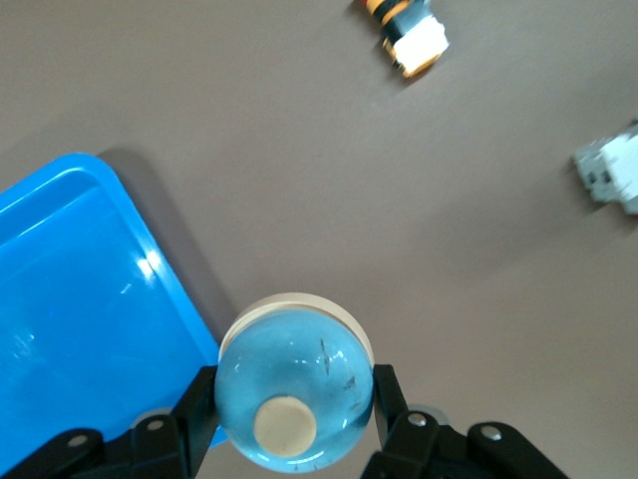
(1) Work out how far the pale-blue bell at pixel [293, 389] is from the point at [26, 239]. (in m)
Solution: Close to 0.333m.
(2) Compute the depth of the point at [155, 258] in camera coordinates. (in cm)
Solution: That's 30.2cm.
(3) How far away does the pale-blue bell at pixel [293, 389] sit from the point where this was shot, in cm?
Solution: The camera is 12.2cm from the pale-blue bell at pixel [293, 389].
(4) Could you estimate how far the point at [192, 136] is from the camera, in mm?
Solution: About 321mm.
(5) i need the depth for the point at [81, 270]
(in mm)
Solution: 336mm from the camera.
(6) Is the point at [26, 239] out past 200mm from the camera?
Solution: Yes.
